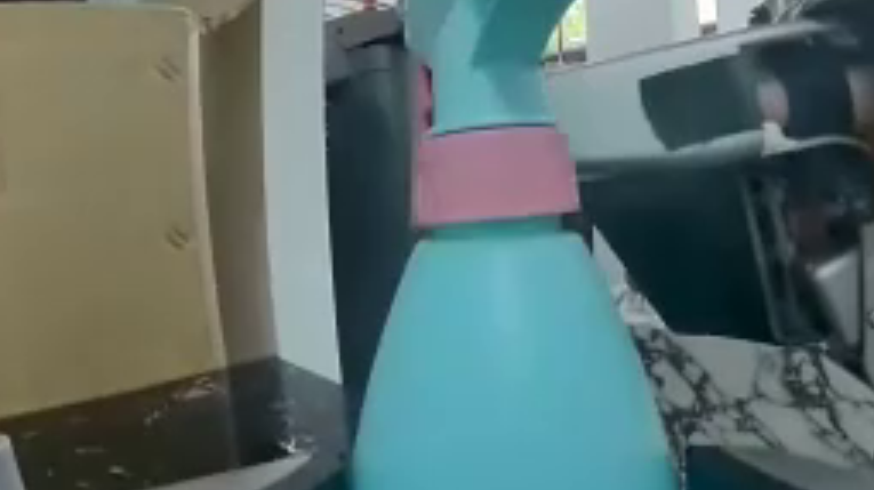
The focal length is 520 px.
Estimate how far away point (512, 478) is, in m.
0.069
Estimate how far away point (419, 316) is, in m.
0.079
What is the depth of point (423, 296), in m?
0.080
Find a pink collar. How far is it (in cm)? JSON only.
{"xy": [495, 173], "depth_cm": 8.0}
